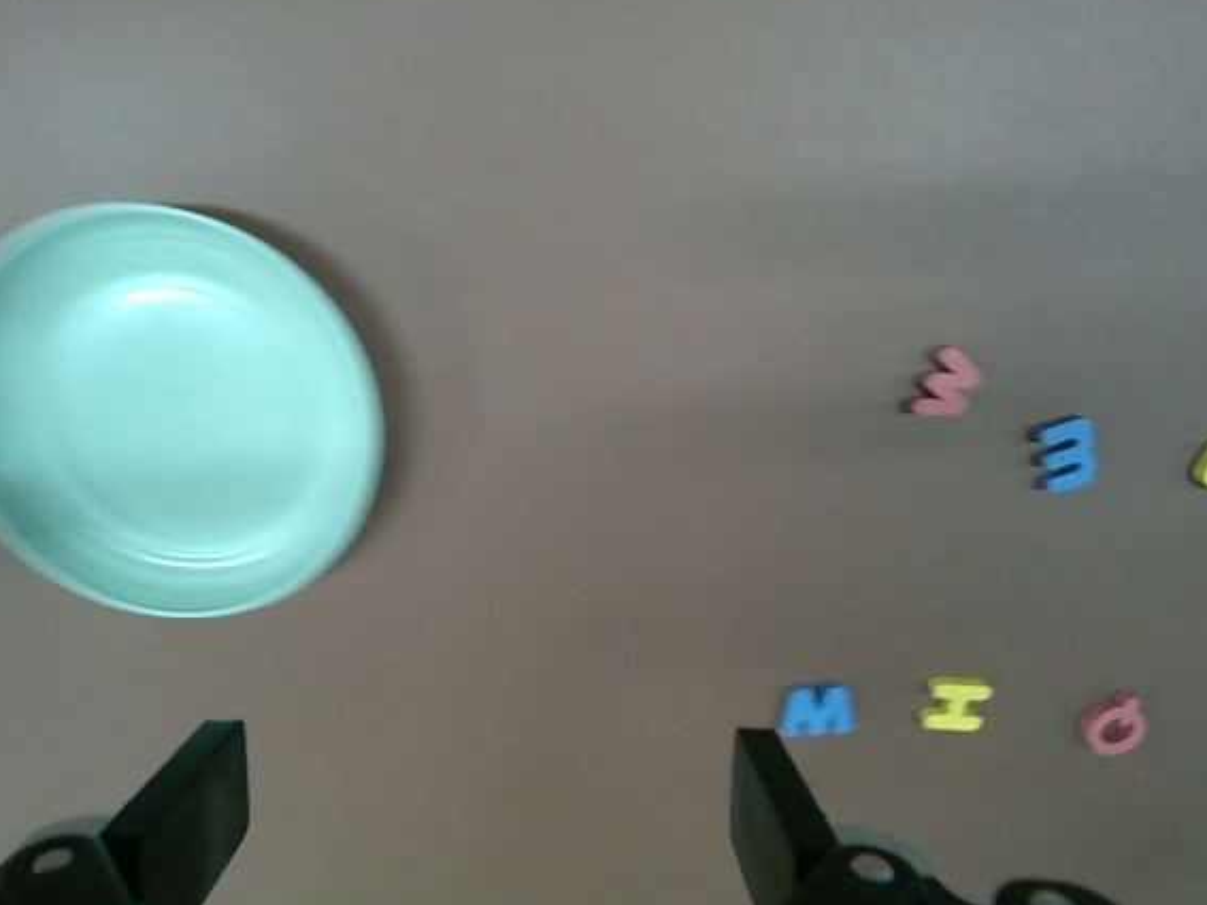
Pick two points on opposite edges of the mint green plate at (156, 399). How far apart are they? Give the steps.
True span ~ 19.6 cm
Edges: (157, 207), (157, 614)
Apparent span = 614 - 207 = 407 px
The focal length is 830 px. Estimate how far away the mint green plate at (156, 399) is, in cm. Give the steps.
Depth = focal length * true span / apparent span = 830 * 19.6 / 407 = 40.0 cm
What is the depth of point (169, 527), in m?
0.42
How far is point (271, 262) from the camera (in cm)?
36.5
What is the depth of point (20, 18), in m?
0.35
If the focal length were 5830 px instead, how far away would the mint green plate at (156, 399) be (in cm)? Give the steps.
Depth = focal length * true span / apparent span = 5830 * 19.6 / 407 = 280.8 cm
